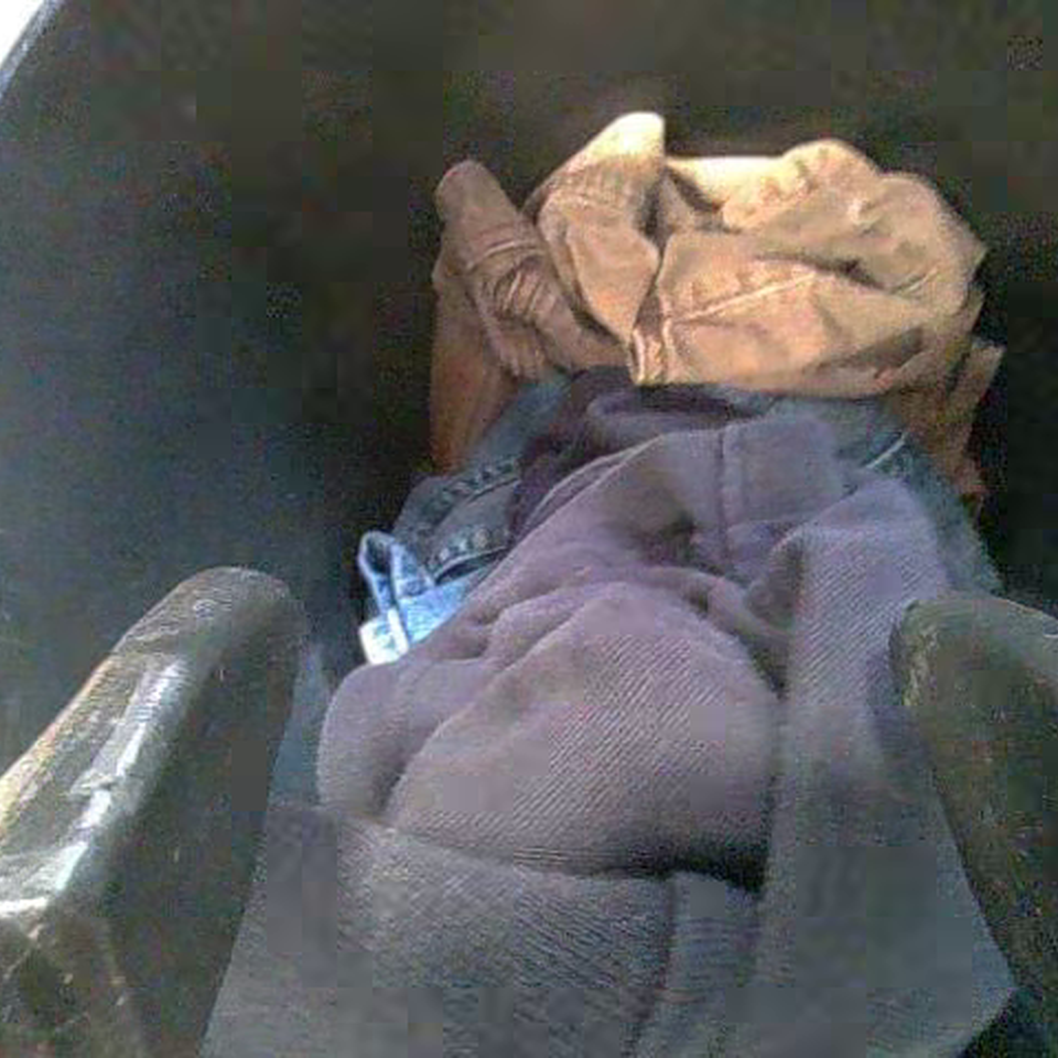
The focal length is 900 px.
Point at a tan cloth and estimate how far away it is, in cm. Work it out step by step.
Pixel: (810, 270)
Endpoints: (440, 202), (972, 337)
Size in pixels = √((972 - 440)² + (337 - 202)²) = 549 px
Actual size ≈ 18.8 cm
Distance from the camera = focal length · actual size / size in pixels = 900 · 18.8 / 549 = 30.8 cm
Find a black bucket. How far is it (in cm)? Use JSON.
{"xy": [153, 336], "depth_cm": 25.6}
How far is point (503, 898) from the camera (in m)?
0.099
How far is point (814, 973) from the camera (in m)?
0.097
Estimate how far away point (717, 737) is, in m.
0.110
